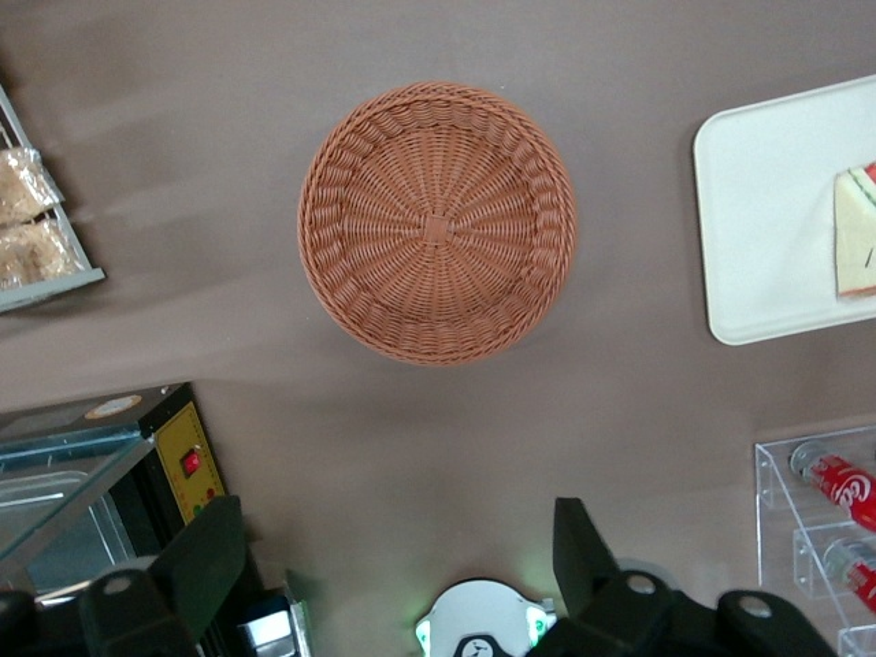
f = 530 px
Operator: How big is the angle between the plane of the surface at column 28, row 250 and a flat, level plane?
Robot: 14 degrees
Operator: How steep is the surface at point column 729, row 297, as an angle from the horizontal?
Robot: 0 degrees
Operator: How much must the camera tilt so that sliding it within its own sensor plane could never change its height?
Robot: 16 degrees
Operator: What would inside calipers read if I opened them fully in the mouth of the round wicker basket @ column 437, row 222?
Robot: 275mm
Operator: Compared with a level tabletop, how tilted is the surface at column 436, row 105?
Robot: 61 degrees
